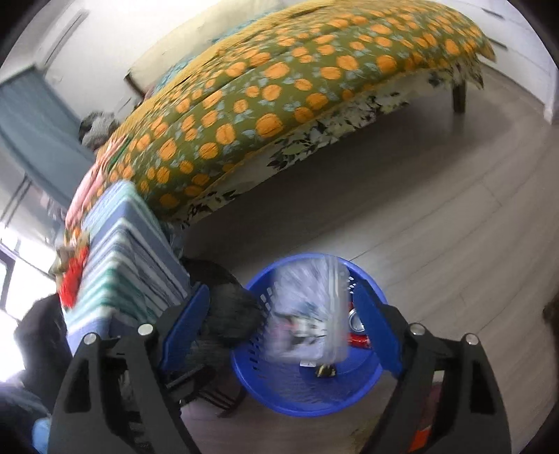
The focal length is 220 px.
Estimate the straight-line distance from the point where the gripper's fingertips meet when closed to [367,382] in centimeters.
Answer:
21.3

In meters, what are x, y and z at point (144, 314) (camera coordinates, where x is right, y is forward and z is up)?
(-0.195, 0.250, -0.121)

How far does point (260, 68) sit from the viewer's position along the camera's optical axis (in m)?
0.367

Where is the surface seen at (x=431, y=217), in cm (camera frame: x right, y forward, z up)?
(42.9, 49.4, 3.9)

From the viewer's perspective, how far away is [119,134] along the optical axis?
879 millimetres

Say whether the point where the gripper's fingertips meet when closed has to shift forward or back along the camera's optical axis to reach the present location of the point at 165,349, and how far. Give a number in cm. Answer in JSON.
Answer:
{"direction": "back", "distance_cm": 6.7}

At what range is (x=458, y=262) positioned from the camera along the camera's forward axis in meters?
0.405

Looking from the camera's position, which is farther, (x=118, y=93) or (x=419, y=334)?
(x=118, y=93)

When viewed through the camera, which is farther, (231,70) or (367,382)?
(231,70)

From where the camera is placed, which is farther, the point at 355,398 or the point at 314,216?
the point at 314,216

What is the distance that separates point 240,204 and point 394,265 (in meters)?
0.609

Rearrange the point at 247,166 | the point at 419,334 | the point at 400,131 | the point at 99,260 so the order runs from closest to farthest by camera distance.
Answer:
the point at 419,334 < the point at 99,260 < the point at 247,166 < the point at 400,131

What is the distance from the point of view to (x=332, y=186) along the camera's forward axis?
69.6 centimetres

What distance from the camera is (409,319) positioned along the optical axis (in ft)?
1.358

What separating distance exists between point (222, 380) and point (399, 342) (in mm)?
637

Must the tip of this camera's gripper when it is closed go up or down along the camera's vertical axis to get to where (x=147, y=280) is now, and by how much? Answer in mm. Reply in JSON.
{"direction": "down", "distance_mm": 38}

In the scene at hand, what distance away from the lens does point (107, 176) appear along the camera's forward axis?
0.485 metres

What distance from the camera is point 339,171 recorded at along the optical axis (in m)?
0.710

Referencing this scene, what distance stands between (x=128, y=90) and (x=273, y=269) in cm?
264.0

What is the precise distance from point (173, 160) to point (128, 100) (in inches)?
92.76

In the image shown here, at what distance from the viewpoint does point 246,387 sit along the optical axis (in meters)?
0.260

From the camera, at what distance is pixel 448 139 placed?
1.819 feet

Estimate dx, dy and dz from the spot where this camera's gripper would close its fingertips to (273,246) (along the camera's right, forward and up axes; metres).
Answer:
(-0.021, 0.560, -0.011)

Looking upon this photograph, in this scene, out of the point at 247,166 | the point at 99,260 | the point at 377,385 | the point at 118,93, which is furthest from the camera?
the point at 118,93

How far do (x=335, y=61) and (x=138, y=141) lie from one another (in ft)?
1.693

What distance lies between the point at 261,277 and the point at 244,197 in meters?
0.565

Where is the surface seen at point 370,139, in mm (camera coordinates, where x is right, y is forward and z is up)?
(349, 716, 352)
